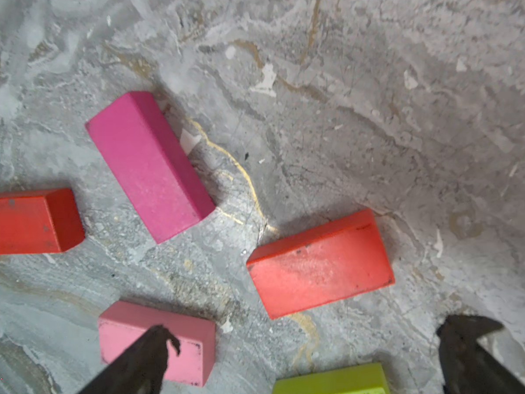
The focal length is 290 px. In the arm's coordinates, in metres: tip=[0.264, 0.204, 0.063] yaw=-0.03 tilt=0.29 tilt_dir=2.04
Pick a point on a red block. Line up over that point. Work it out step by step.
Red block: at (323, 265)
Where the gripper would land: (319, 282)
Offset right in the picture: about 0.002 m
Offset up in the picture: about 0.007 m
Picture right, in the arm's axes = (cos(yaw), sin(yaw)) = (cos(-0.03), sin(-0.03)) = (1.000, -0.030)
Picture up, in the arm's axes = (-sin(yaw), cos(yaw)) = (0.030, 1.000)
Move = offset right * picture right + offset up * picture up = 0.002 * (1.000, -0.030) + 0.007 * (0.030, 1.000) = (0.002, 0.007) m
Target = tip + move = (0.264, 0.204) + (0.002, 0.007) = (0.266, 0.211) m
Distance to move = sqrt(0.002^2 + 0.007^2) = 0.007 m
Already lined up (within 0.02 m)? 0.007 < 0.02, so yes
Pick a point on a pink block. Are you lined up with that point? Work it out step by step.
Pink block: at (134, 138)
Where the gripper would land: (319, 282)
Offset right in the picture: about -0.080 m
Offset up in the picture: about 0.058 m
Picture right, in the arm's axes = (cos(yaw), sin(yaw)) = (cos(-0.03), sin(-0.03)) = (1.000, -0.030)
Picture up, in the arm's axes = (-sin(yaw), cos(yaw)) = (0.030, 1.000)
Move = offset right * picture right + offset up * picture up = -0.080 * (1.000, -0.030) + 0.058 * (0.030, 1.000) = (-0.078, 0.060) m
Target = tip + move = (0.264, 0.204) + (-0.078, 0.060) = (0.186, 0.264) m
Distance to move = sqrt((-0.078)^2 + 0.060^2) = 0.098 m
Lined up (within 0.02 m)? 0.098 >= 0.02, so no
